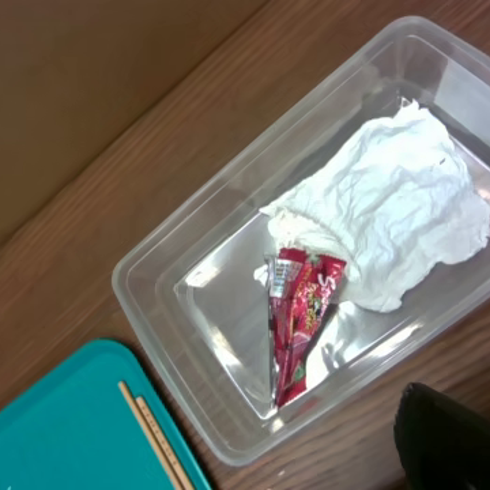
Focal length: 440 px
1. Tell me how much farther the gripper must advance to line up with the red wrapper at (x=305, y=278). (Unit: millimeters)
Approx. 248 mm
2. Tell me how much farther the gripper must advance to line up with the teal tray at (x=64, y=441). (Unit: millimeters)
Approx. 276 mm
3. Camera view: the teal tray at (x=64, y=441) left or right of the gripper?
Left
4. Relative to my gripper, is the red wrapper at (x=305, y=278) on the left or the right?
Right
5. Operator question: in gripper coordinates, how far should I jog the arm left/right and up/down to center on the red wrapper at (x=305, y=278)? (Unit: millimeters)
Right by 100 mm, then down by 106 mm
